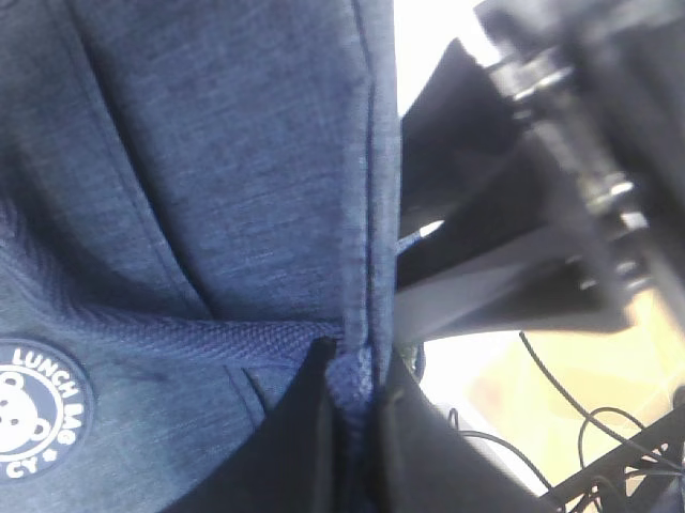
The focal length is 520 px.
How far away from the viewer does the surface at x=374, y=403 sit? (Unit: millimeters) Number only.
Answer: 89
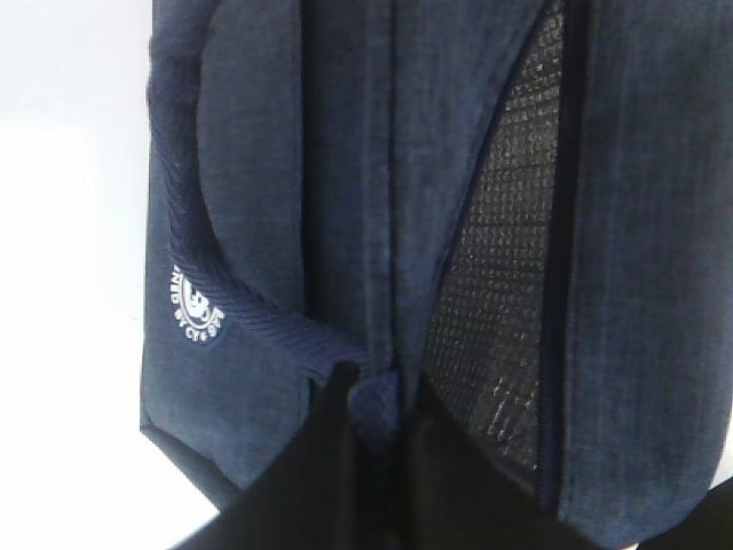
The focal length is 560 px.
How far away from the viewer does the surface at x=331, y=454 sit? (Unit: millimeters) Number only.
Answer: 82
